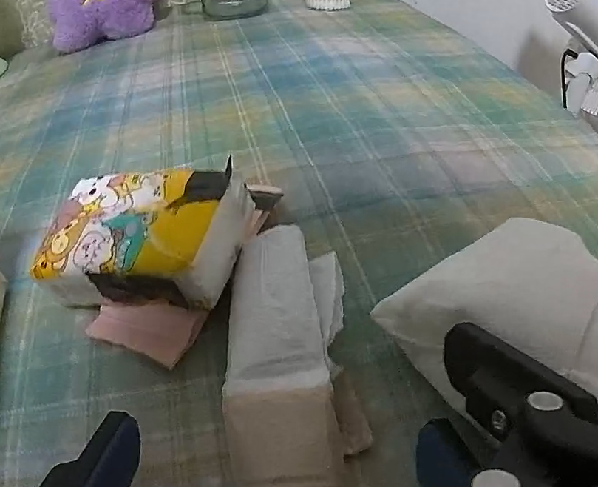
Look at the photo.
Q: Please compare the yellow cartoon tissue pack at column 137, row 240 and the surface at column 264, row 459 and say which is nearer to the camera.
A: Looks like the surface at column 264, row 459.
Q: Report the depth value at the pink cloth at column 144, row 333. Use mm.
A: About 145mm from the camera.
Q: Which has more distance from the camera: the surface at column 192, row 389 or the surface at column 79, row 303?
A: The surface at column 79, row 303 is further away.
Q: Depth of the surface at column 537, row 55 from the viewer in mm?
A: 687mm or so.
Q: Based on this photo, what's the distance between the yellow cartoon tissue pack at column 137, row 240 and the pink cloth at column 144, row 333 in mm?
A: They're about 32mm apart.
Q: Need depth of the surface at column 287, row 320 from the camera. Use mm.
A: The surface at column 287, row 320 sits about 135mm away.
